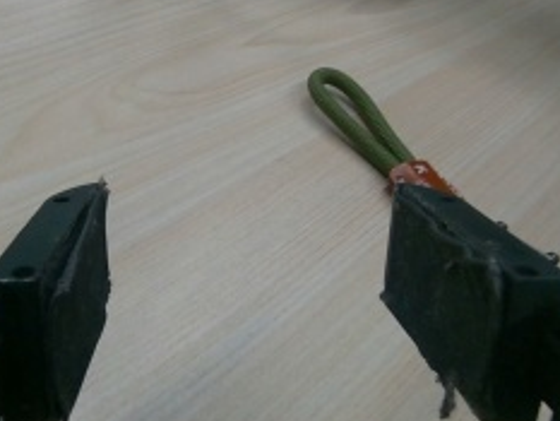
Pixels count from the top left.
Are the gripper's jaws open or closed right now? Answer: They are open
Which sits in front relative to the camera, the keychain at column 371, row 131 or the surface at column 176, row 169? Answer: the surface at column 176, row 169
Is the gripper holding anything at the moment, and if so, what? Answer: No, nothing
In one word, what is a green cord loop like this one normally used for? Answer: Carrying
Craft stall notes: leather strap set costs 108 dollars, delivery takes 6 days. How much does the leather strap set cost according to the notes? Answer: The leather strap set costs 108 dollars.
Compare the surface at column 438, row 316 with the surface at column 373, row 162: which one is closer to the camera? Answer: the surface at column 438, row 316
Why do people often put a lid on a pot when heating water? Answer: A lid keeps the heat in, so the water boils faster.
